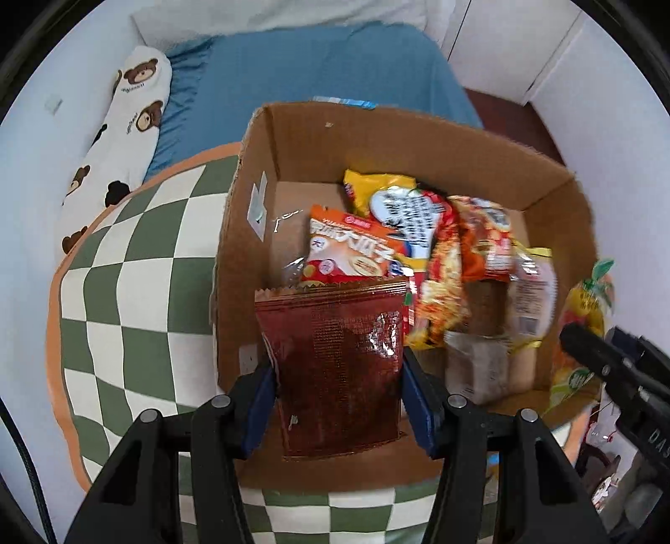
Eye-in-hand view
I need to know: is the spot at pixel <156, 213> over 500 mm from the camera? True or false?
False.

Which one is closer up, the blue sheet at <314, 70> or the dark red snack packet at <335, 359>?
Closer: the dark red snack packet

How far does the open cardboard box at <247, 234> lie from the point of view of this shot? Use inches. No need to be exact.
Close to 6 in.

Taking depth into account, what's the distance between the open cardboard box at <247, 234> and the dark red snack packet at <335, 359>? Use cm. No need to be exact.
It comes to 11 cm.

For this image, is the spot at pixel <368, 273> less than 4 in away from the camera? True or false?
False.

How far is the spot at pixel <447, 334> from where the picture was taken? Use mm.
203 mm or so.

